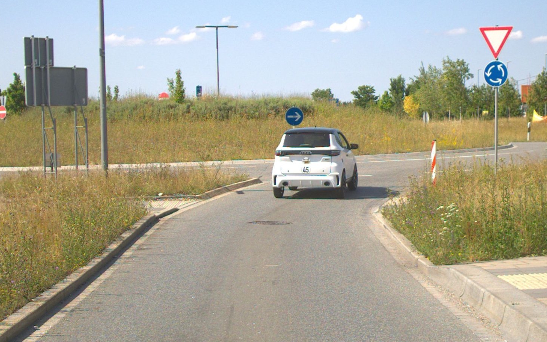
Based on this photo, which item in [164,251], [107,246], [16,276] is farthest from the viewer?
[164,251]

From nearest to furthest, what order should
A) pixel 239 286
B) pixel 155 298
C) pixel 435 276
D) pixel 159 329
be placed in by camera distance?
pixel 159 329 → pixel 155 298 → pixel 239 286 → pixel 435 276

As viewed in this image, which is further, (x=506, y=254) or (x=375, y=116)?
(x=375, y=116)

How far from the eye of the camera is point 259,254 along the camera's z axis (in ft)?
55.3

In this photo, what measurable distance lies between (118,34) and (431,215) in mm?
13011

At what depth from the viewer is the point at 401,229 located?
19269 millimetres

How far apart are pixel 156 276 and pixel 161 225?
6.61 m

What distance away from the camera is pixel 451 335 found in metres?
10.3

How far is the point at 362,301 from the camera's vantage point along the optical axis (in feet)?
40.6

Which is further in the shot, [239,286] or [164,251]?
[164,251]

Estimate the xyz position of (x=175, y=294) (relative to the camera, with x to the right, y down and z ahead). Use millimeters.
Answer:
(-970, 1213, 12730)

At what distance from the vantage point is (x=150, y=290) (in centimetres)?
1328

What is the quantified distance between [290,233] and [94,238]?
474cm

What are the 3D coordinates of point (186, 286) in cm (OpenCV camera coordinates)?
(-92, 120, 1355)

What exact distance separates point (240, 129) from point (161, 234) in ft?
78.5

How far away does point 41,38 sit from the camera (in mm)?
28859

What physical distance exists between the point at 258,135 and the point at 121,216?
84.6ft

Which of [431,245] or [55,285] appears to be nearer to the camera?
[55,285]

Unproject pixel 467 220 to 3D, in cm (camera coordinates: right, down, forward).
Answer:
(244, 61, 1619)

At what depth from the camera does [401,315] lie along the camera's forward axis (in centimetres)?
1140

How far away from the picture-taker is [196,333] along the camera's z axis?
1035cm

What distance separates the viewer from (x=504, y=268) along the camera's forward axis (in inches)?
529

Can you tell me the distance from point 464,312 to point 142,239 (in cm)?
803
